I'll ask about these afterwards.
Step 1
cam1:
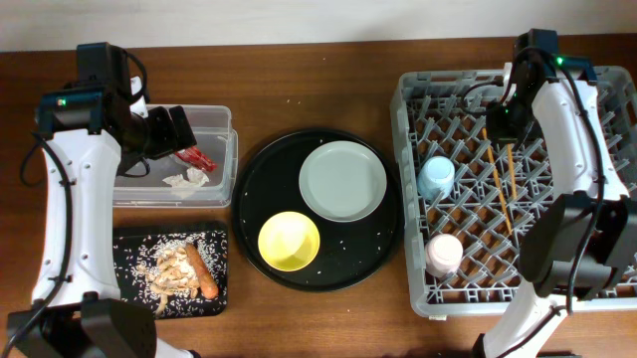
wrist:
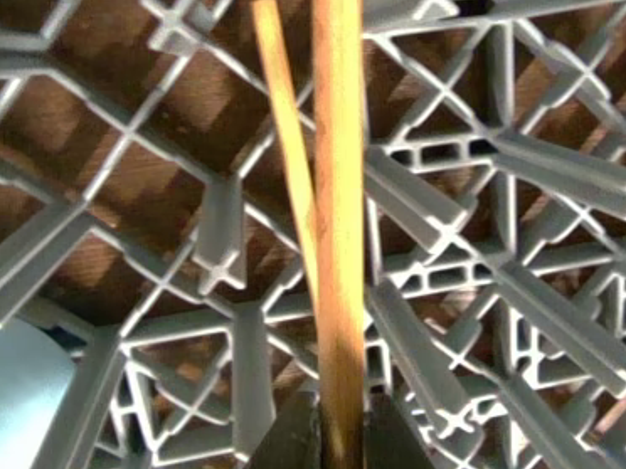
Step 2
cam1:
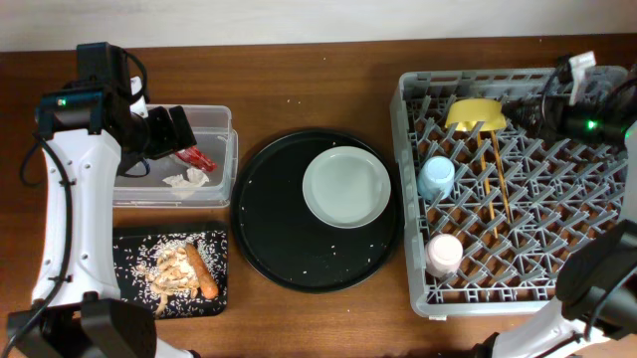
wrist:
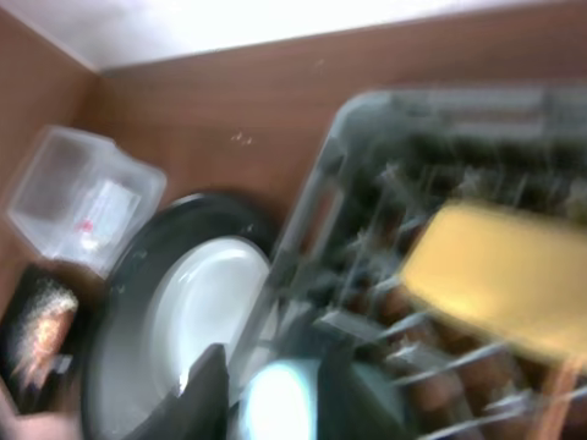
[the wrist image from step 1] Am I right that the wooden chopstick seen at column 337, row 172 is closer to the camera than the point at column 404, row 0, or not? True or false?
true
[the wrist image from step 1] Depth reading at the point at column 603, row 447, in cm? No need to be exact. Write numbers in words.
twenty-six centimetres
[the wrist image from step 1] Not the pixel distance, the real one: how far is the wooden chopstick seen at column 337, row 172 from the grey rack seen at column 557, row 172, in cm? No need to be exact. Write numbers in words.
eleven centimetres
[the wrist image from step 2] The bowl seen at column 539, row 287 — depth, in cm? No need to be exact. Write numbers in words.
twenty centimetres
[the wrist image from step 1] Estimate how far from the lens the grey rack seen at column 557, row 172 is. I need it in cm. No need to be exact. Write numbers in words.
seventeen centimetres
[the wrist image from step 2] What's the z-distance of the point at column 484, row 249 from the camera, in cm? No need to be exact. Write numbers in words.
twenty-two centimetres
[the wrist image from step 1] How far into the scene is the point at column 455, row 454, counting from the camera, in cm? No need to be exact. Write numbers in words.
twenty-three centimetres
